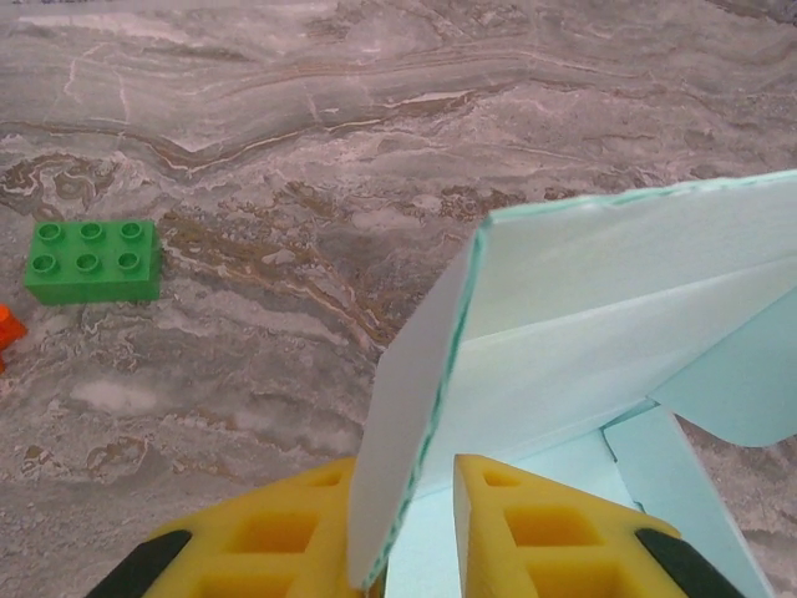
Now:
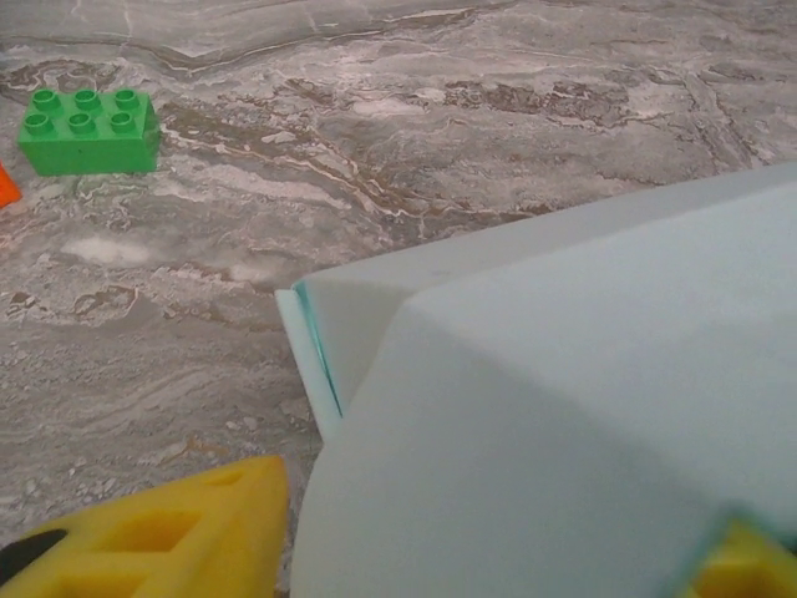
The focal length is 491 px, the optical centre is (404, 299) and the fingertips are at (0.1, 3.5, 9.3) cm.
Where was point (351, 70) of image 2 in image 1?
[351, 171]
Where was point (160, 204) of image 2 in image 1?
[164, 340]
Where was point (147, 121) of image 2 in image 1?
[152, 256]
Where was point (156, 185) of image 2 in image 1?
[160, 315]
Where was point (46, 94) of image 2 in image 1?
[52, 229]
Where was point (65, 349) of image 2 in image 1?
[80, 509]
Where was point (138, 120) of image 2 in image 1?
[145, 259]
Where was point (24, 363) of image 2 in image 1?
[42, 526]
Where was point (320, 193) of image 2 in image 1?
[319, 326]
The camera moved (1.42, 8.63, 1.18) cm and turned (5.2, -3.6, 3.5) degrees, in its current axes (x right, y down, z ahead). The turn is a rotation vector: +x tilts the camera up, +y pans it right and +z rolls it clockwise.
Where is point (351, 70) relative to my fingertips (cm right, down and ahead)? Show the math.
Match in image 1: (351, 171)
Lens distortion: small
Without the rotation = (351, 171) rotated by (-5.2, 3.6, -3.5) degrees = (377, 221)
Parallax in y = 221 − 70 = 151 px
Pixels from centre = 221 − 299 = -78 px
Depth = (focal length × move down − pixels from centre × move ahead) / parallax = (491 × 8.63 − (-78) × 1.18) / 151 = (4237.33 − (-92.04)) / 151 = 4329.37 / 151 = 28.7 cm
Right of the camera = (x − centre x) × depth / focal length = (351 − 404) × 28.7 / 491 = -3.1 cm
Down from the camera = (y − centre y) × depth / focal length = (70 − 299) × 28.7 / 491 = -13.4 cm
From the fingertips = (right, down, depth) − fingertips = (-3.1, -13.4, 28.7) − (0.1, 3.5, 9.3) = (-3.2, -16.9, 19.4) cm
Between the fingers? no
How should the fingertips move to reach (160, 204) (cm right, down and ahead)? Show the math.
Match in image 1: (164, 340)
Lens distortion: small
Without the rotation = (164, 340) rotated by (-5.2, 3.6, -3.5) degrees = (203, 397)
Parallax in y = 397 − 204 = 193 px
Pixels from centre = 397 − 299 = 98 px
Depth = (focal length × move down − pixels from centre × move ahead) / parallax = (491 × 8.63 − 98 × 1.18) / 193 = (4237.33 − 115.64) / 193 = 4121.69 / 193 = 21.4 cm
Right of the camera = (x − centre x) × depth / focal length = (160 − 404) × 21.4 / 491 = -10.6 cm
Down from the camera = (y − centre y) × depth / focal length = (204 − 299) × 21.4 / 491 = -4.1 cm
From the fingertips = (right, down, depth) − fingertips = (-10.6, -4.1, 21.4) − (0.1, 3.5, 9.3) = (-10.7, -7.6, 12.1) cm
Between the fingers? no
